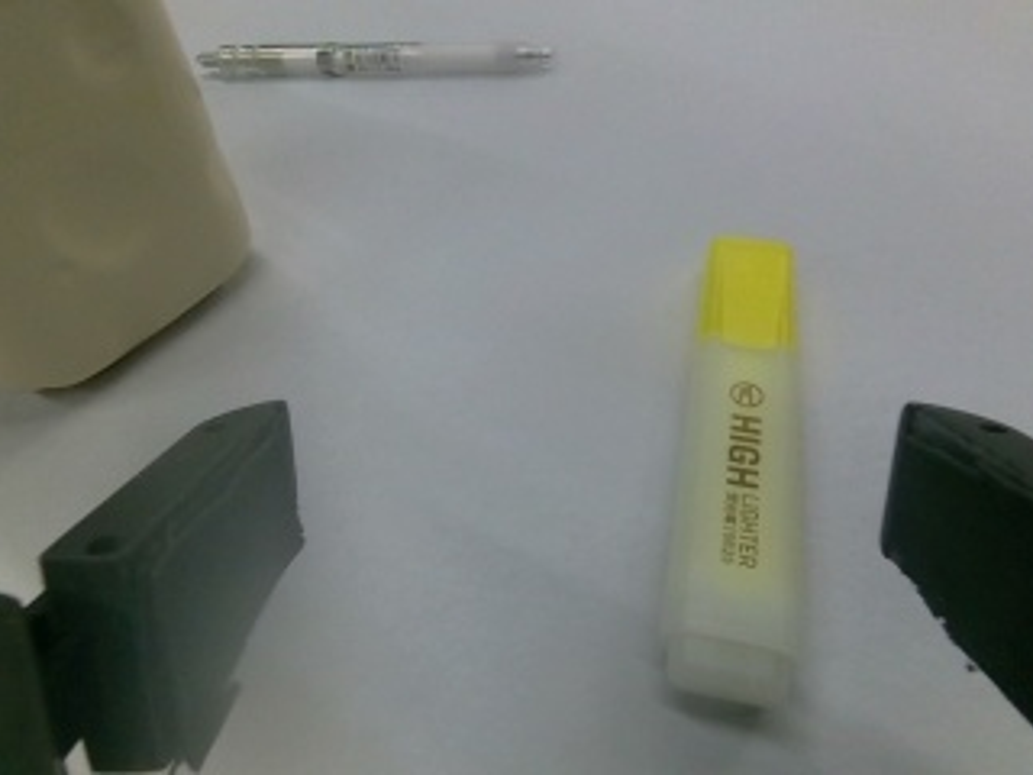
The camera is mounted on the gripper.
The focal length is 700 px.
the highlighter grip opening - 2.4 cm
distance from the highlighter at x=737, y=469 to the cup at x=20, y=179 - 15.9 cm
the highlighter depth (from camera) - 14.5 cm
